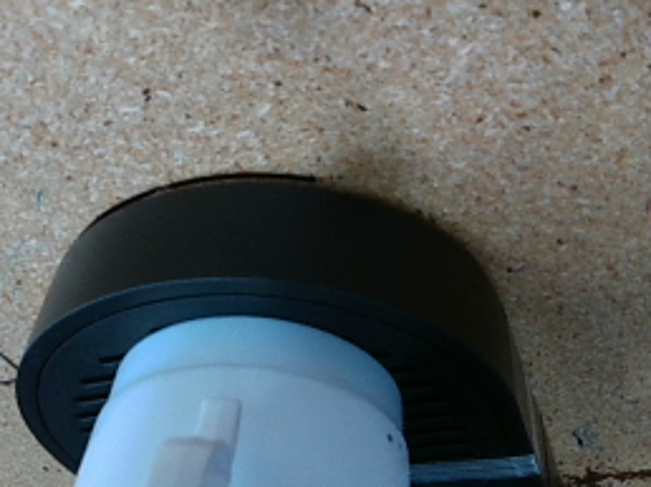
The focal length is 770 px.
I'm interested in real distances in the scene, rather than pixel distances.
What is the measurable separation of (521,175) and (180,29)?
0.243 ft

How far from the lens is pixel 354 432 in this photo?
0.147 meters

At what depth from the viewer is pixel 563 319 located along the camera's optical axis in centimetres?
19.5

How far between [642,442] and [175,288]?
0.162 meters

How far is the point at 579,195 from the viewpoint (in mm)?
163

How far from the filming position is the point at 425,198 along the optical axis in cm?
16.7

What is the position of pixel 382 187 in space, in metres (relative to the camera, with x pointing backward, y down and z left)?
(-0.165, -0.012, -0.012)

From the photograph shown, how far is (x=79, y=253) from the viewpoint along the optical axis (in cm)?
17.2

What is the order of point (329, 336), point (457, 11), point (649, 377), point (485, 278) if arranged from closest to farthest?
point (457, 11), point (329, 336), point (485, 278), point (649, 377)

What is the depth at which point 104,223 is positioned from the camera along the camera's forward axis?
0.171m

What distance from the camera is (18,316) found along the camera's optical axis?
0.688 ft

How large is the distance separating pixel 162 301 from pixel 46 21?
0.056m

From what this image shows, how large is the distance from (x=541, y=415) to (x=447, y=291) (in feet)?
0.292

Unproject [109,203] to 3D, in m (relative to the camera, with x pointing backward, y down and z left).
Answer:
(-0.174, -0.009, 0.049)

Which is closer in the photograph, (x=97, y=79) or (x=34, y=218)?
(x=97, y=79)

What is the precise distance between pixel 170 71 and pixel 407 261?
0.060 metres

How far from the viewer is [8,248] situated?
0.189m

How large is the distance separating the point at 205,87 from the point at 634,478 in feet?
0.638

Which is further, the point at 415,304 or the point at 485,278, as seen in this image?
the point at 485,278

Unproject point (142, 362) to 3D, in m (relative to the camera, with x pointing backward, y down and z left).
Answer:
(-0.155, 0.024, 0.037)

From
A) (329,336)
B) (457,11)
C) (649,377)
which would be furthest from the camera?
(649,377)

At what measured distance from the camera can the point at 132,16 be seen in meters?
0.138

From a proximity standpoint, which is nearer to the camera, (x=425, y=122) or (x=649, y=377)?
(x=425, y=122)
